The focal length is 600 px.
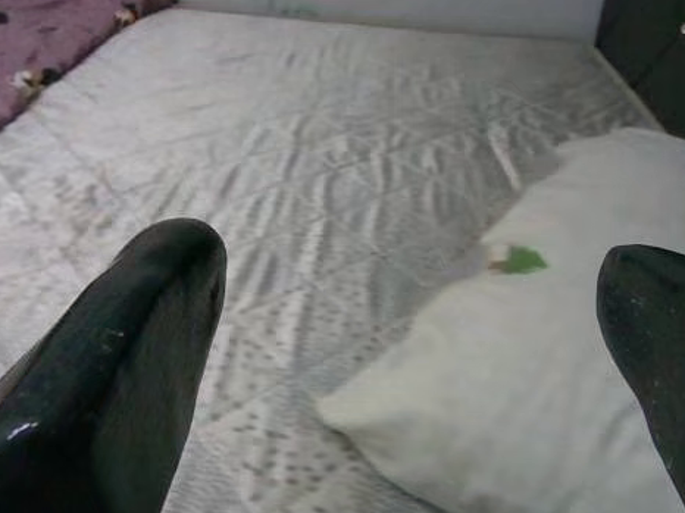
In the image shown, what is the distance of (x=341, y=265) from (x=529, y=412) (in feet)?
1.135

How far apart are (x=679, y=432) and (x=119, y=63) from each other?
4.099 feet

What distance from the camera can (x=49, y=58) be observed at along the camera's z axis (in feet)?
3.684

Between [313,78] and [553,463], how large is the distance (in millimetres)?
931

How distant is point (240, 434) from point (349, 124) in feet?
2.026

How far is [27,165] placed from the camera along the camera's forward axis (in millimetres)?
859

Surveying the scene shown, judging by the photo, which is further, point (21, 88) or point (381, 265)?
point (21, 88)

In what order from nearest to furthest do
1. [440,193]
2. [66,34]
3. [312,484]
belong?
1. [312,484]
2. [440,193]
3. [66,34]

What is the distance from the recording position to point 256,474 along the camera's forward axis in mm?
488

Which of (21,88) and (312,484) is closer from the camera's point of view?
(312,484)

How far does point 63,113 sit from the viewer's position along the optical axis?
0.987 metres

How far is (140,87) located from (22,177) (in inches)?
12.66

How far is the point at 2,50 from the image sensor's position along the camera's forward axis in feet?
3.688

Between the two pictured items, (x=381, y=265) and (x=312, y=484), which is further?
(x=381, y=265)

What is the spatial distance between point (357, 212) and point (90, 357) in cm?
73.5

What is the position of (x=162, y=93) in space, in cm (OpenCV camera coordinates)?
(-31.8, -29.0, 106.6)

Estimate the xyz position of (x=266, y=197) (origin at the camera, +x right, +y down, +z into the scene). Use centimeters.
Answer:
(-10.1, -7.9, 81.1)

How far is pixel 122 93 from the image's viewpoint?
41.69 inches

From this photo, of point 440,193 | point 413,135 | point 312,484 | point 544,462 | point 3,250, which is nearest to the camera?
point 544,462

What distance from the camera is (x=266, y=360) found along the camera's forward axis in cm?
58.3

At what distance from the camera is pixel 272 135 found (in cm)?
95.7

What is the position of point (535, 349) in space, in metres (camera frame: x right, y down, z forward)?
(0.137, 0.065, 0.420)

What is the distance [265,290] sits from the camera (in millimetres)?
662
